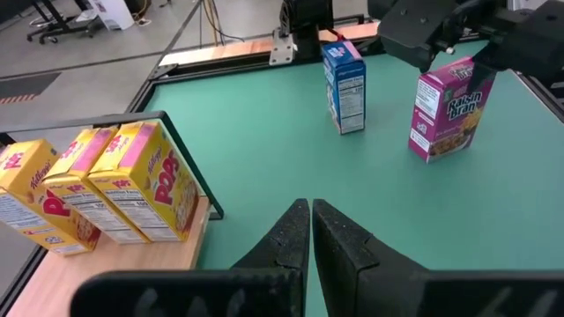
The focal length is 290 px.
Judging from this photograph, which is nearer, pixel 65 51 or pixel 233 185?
pixel 233 185

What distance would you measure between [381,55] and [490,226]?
1.308ft

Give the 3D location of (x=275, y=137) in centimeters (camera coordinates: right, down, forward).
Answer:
(-1.5, -3.9, 48.3)

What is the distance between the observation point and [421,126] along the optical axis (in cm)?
36.9

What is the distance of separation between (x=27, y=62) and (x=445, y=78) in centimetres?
456.7

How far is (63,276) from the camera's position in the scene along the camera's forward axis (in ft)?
1.05

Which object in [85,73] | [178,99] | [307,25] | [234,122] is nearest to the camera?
[234,122]

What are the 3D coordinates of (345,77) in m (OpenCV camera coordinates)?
(0.083, -0.113, 0.388)

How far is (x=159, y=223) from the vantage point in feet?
0.97

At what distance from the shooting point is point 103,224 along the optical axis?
11.49 inches

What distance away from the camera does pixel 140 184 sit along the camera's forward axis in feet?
0.83

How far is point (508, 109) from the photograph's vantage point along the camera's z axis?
0.43 meters

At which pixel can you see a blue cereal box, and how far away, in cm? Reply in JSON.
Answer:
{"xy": [346, 86], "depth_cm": 39.8}

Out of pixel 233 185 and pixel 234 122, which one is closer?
pixel 233 185

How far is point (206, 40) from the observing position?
9.728 ft

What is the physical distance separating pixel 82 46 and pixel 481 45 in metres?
4.24

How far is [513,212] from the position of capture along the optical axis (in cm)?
32.6

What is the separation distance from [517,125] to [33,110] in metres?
3.42
